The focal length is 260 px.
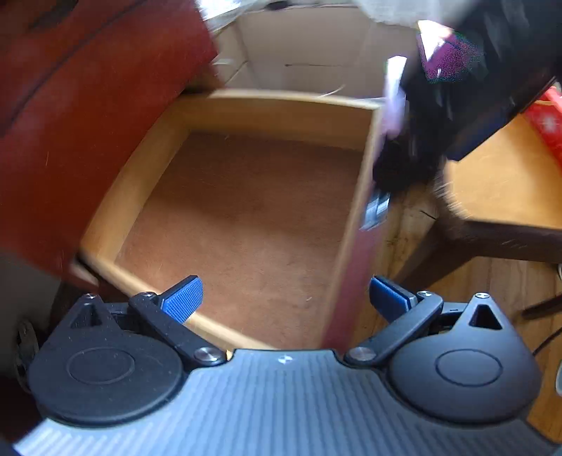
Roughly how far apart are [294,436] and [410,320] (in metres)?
0.06

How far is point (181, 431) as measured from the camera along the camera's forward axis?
35 mm

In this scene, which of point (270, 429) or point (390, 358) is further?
point (390, 358)

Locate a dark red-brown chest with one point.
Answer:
[70,123]

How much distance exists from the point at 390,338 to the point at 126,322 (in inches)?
3.66

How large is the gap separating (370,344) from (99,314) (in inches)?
3.50

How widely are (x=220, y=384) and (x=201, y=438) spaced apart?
0.053ft

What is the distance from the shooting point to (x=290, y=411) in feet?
0.14

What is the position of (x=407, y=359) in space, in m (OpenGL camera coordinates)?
(0.031, -0.035, -0.056)

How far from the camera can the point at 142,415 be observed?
37 millimetres

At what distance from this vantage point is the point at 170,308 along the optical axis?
0.335 ft

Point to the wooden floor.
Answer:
(492,291)

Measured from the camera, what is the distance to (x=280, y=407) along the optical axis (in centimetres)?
4.5

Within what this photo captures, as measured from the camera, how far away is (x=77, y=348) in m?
0.05

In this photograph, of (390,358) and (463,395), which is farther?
(390,358)

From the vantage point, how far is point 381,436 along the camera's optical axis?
3.5 centimetres

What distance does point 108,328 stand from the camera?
63mm

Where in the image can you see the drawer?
(246, 225)

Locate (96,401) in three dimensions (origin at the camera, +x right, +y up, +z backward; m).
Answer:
(-0.040, -0.038, -0.035)
